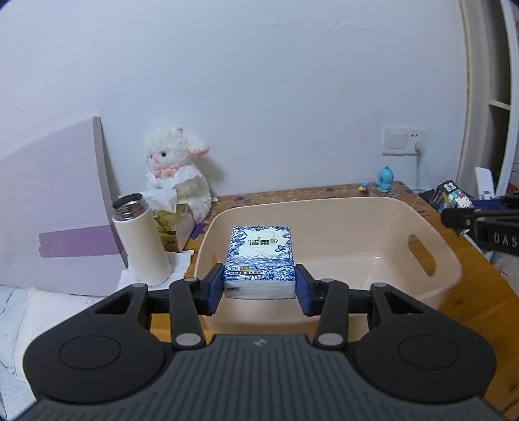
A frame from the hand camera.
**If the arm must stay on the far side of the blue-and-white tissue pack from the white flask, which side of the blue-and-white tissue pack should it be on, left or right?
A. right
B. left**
A

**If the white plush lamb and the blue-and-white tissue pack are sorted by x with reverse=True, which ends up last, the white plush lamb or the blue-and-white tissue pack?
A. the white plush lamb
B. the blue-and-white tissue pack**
A

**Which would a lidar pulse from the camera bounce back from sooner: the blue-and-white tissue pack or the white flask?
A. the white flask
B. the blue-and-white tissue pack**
B

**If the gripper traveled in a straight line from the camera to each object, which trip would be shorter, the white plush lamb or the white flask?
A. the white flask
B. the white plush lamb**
A

